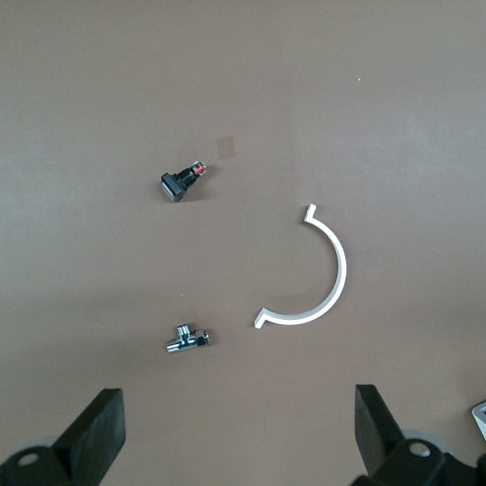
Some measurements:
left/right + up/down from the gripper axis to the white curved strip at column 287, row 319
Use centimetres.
The gripper should go 4 cm right and 8 cm down.
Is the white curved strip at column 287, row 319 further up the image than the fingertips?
Yes.
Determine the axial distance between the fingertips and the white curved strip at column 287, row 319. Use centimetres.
Estimated 40 cm.
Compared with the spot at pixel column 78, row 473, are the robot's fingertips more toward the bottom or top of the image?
The robot's fingertips are closer to the top edge than the spot at pixel column 78, row 473.
